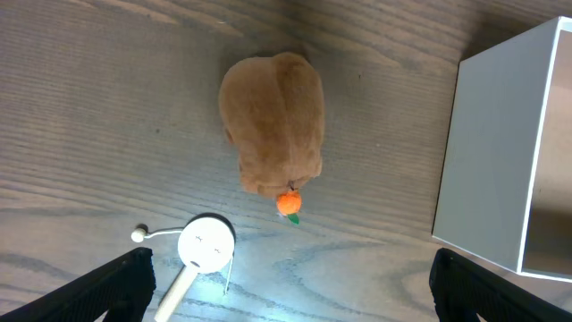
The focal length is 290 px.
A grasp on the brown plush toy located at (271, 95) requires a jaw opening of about 7.6 centimetres.
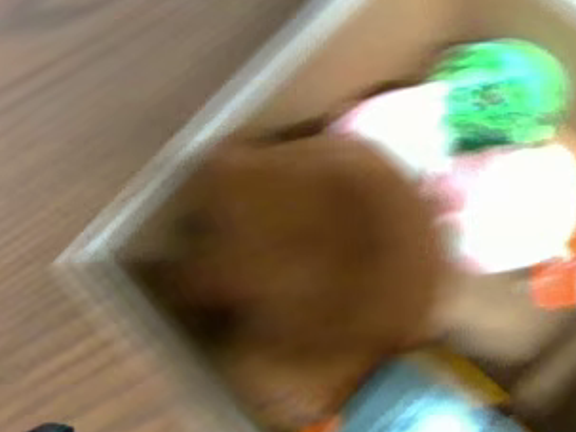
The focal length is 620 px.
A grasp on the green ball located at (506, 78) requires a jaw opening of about 5.4 centimetres.
